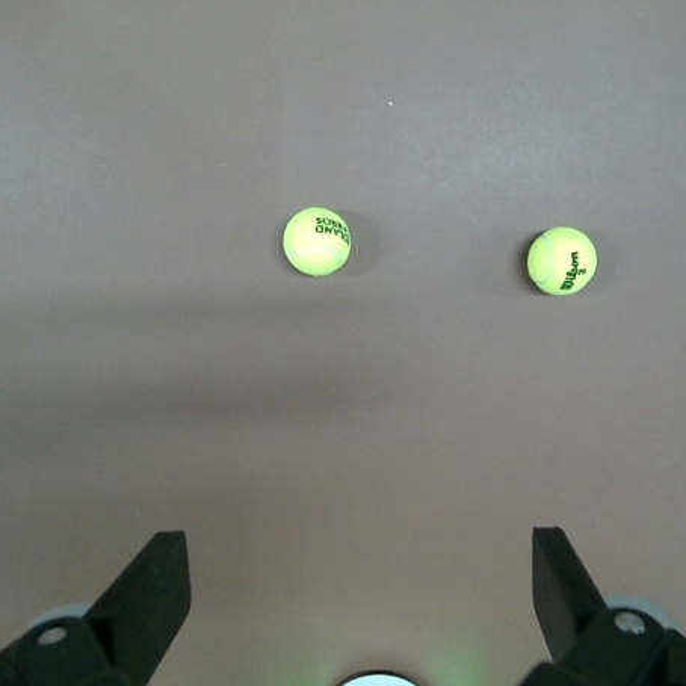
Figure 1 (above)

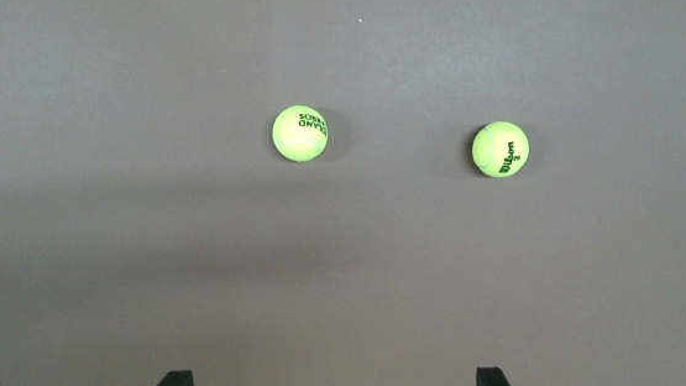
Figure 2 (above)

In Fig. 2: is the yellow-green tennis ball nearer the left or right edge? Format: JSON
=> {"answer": "right"}
